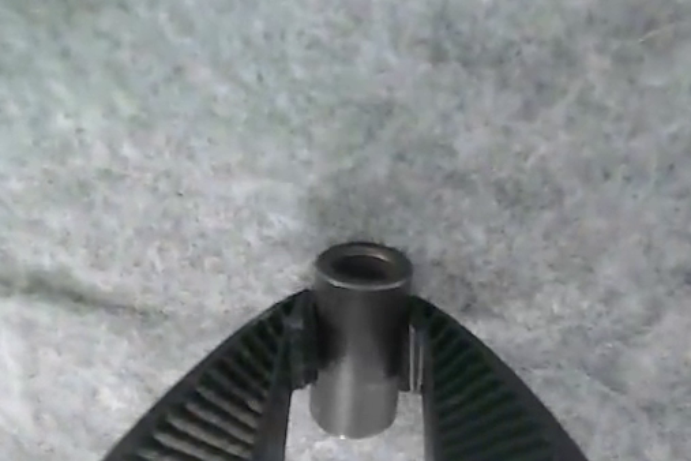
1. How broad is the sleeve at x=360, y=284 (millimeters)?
It measures about 17 millimeters.
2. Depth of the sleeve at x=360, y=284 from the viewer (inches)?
Looks like 4.2 inches.
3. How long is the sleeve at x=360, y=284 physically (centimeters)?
About 3.8 centimeters.
